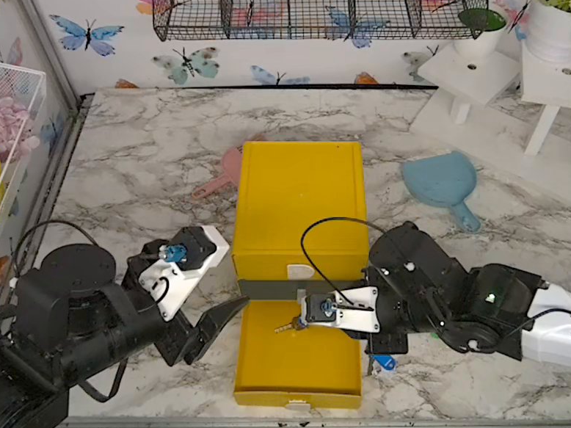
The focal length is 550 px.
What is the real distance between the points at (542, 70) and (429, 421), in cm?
60.3
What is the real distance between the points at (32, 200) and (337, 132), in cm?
64.0
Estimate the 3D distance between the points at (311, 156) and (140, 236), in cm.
38.7
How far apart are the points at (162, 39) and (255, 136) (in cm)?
29.9
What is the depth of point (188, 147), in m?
1.15
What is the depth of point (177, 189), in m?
1.08
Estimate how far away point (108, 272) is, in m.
0.45
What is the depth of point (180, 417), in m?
0.82
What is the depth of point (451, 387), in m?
0.85
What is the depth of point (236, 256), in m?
0.75
